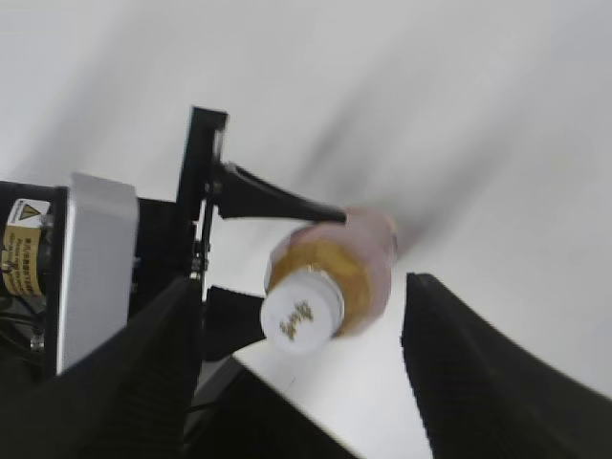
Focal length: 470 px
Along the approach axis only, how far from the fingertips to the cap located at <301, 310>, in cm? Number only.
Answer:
5.3
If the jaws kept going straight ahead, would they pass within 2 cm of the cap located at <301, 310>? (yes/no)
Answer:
no
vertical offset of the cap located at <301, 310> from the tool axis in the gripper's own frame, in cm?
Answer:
down: 3.9
